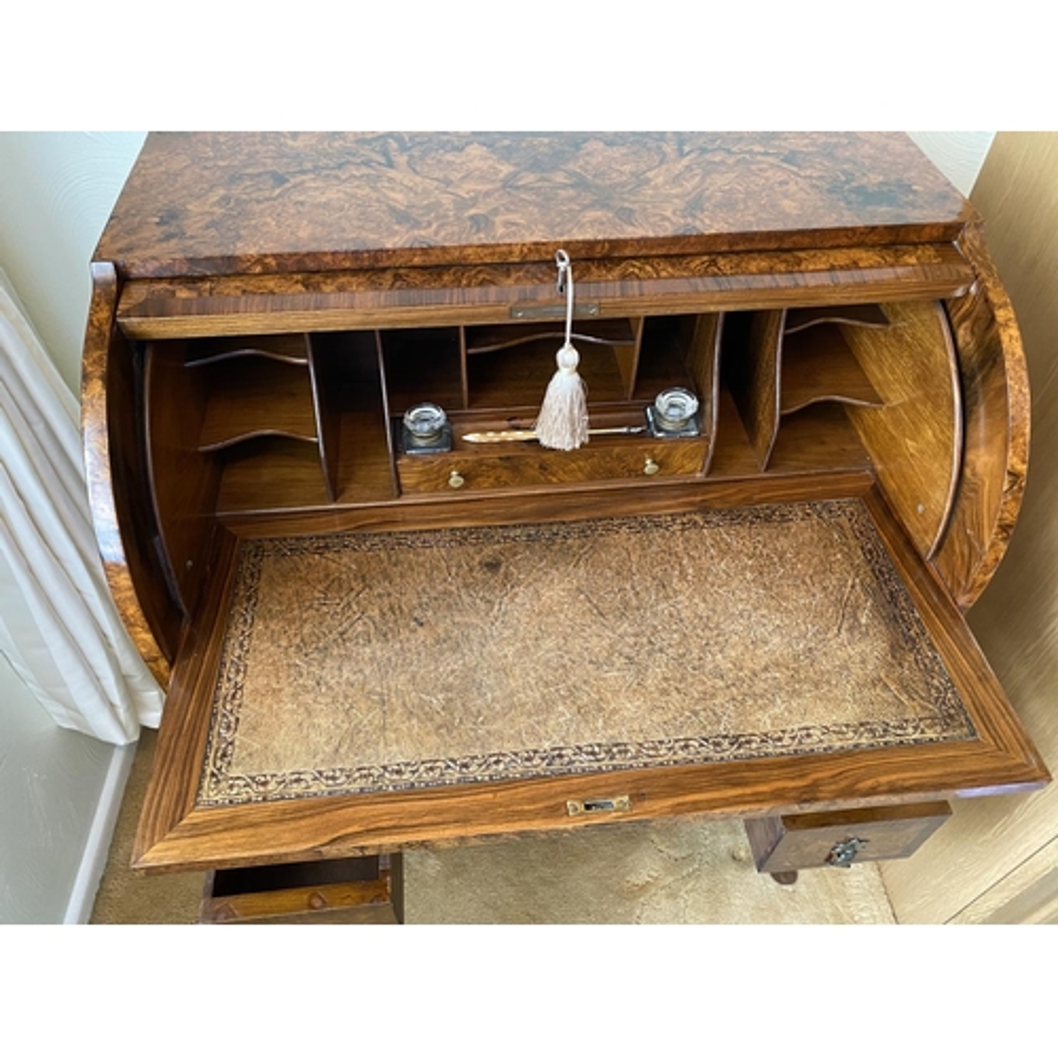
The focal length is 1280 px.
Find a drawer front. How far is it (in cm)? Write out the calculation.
Pixel: (549, 466)
Endpoints: (398, 475), (705, 453)
Span in pixels = √((705 − 398)² + (475 − 453)²) = 308 px
Real span ≈ 32.2 cm
Distance from the camera = focal length × real span / span in pixels = 1280 × 32.2 / 308 = 133.8 cm
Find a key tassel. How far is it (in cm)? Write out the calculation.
Pixel: (566, 384)
Endpoints: (563, 449), (566, 252)
Span in pixels = √((566 − 563)² + (449 − 252)²) = 197 px
Real span ≈ 18.8 cm
Distance from the camera = focal length × real span / span in pixels = 1280 × 18.8 / 197 = 122.2 cm
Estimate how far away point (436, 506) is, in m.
1.35
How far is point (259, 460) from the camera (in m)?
1.39
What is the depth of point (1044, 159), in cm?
132.5
